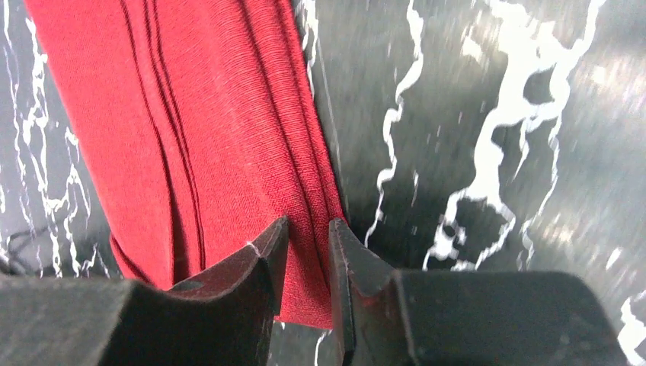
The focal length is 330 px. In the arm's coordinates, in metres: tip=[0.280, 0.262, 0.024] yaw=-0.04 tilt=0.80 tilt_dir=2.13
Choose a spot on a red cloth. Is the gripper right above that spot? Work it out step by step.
Red cloth: at (178, 72)
Where the gripper would land: (307, 224)
Gap right in the picture ~ -0.076 m
Gap up in the picture ~ 0.069 m
Picture right, in the arm's axes = (cos(yaw), sin(yaw)) = (cos(-0.04), sin(-0.04)) = (0.999, -0.040)
Picture up, in the arm's axes = (-sin(yaw), cos(yaw)) = (0.040, 0.999)
Move = gap right * picture right + gap up * picture up = -0.076 * (0.999, -0.040) + 0.069 * (0.040, 0.999) = (-0.073, 0.072) m
Goal = tip + move = (0.280, 0.262) + (-0.073, 0.072) = (0.207, 0.334) m
Length of the move = sqrt((-0.073)**2 + 0.072**2) = 0.103 m
Lined up (within 0.02 m)? 0.103 >= 0.02, so no
